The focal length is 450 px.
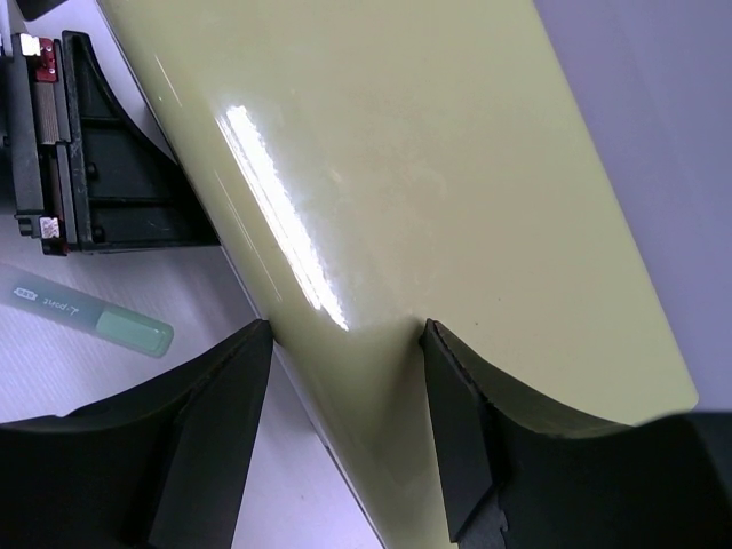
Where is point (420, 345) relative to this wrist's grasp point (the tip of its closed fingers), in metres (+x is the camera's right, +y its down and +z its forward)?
(0.024, 0.005, 0.001)

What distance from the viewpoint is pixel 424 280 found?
0.498 feet

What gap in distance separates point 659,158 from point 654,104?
0.132ft

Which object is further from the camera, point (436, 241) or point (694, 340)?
point (694, 340)

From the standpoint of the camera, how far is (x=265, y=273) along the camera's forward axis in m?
0.14

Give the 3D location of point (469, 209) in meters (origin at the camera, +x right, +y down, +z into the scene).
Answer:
(0.036, -0.025, 0.157)

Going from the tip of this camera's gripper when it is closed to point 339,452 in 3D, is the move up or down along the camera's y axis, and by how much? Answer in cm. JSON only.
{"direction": "down", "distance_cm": 4.1}

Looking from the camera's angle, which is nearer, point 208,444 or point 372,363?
point 208,444

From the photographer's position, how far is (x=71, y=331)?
0.993ft

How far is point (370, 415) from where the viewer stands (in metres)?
0.15

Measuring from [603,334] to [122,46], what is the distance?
0.635 ft

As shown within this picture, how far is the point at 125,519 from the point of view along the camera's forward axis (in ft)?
0.21

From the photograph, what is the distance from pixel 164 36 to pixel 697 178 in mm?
351

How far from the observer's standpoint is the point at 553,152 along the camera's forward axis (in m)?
0.17

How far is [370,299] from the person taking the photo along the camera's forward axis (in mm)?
146

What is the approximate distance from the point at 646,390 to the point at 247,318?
25.6 centimetres

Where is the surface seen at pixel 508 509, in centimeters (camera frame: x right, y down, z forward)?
(2.1, 3.4, 6.6)

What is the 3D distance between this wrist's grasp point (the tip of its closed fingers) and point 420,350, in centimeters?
2.5

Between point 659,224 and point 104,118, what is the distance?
39.5 centimetres

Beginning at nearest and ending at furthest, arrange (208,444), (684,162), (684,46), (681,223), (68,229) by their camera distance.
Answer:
1. (208,444)
2. (68,229)
3. (684,46)
4. (684,162)
5. (681,223)

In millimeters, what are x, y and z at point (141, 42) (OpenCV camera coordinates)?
(-67, -71, 132)

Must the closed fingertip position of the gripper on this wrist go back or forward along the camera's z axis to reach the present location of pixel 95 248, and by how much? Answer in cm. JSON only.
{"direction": "forward", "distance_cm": 5.7}

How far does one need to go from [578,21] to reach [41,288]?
0.43m

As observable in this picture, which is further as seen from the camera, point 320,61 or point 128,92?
point 128,92

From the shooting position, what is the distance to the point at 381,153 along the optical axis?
0.488ft

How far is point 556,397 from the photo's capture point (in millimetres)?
164

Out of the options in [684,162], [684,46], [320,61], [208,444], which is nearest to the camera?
[208,444]
